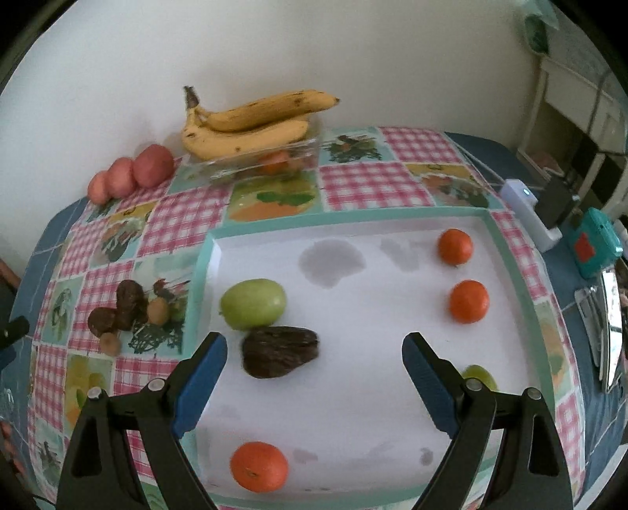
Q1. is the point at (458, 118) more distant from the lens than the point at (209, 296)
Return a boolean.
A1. true

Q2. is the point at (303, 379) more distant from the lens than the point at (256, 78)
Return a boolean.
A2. false

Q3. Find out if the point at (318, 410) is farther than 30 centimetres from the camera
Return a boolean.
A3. false

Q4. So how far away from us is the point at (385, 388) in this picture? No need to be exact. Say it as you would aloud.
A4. fifteen centimetres

